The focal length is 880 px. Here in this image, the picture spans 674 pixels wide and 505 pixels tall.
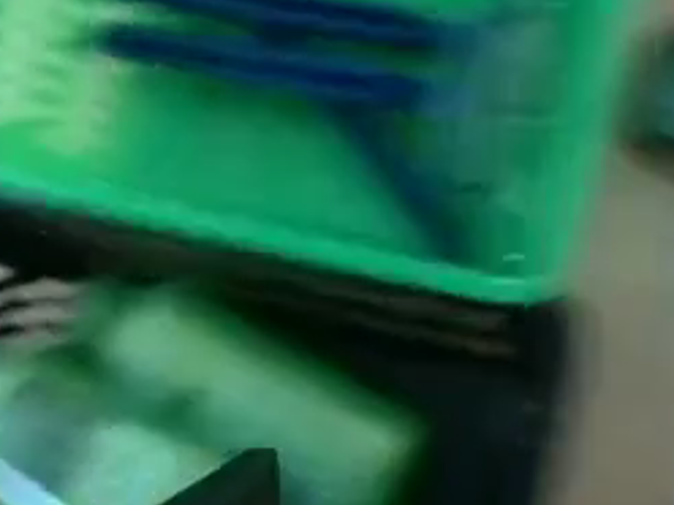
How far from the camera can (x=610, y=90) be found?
0.726 ft

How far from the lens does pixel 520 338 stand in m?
0.176

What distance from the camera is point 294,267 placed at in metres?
0.181

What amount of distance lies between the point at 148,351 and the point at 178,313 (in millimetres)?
12

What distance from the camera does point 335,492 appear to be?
193 millimetres

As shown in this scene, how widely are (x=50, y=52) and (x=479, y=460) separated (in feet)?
0.500

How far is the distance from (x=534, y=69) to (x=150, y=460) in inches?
5.14

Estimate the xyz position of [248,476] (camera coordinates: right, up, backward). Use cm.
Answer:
(-1.0, -2.5, -9.5)

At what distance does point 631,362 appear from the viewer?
0.207 m

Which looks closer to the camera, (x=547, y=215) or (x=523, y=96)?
(x=547, y=215)

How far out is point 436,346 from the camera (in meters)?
0.210

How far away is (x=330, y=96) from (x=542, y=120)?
0.174ft

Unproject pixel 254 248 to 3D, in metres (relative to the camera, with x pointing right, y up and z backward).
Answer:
(-0.016, 0.000, -0.179)

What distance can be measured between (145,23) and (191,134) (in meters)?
0.031

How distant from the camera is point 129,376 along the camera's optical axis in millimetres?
214

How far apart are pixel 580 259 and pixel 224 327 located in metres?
0.089

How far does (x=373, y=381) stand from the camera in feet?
0.726

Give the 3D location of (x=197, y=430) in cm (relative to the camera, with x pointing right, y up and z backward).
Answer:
(-3.2, -4.2, -20.4)

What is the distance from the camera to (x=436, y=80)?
0.742 ft
